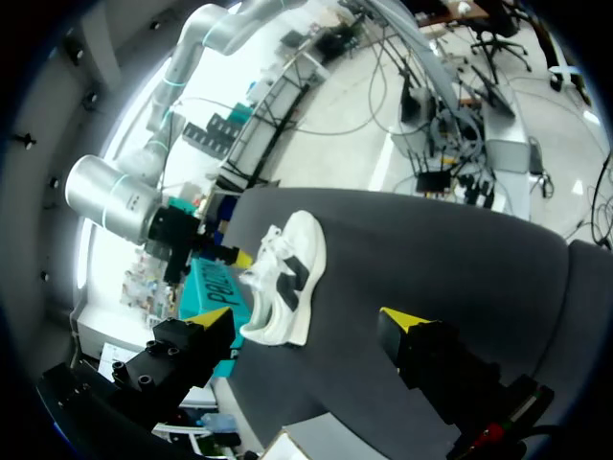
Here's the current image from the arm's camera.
<question>Estimate the camera's range to the spot at (300, 193). [inches]</question>
<answer>22.6 inches</answer>
<question>Estimate the camera's range to the spot at (403, 261). [inches]</question>
<answer>11.0 inches</answer>
<question>Estimate the camera's range to the spot at (231, 222). [inches]</question>
<answer>39.8 inches</answer>
<question>Estimate the camera's range to the spot at (234, 128). [inches]</question>
<answer>98.0 inches</answer>
<question>Estimate the camera's range to the spot at (307, 126). [inches]</question>
<answer>103.8 inches</answer>
<question>Estimate the camera's range to the spot at (193, 249). [inches]</question>
<answer>11.4 inches</answer>
<question>How much distance separates the camera from the spot at (243, 242) (inches)?</question>
<answer>30.5 inches</answer>
<question>In three-dimensional space, how far apart are the spot at (403, 261) and the spot at (193, 249) (inches)?</question>
<answer>12.9 inches</answer>
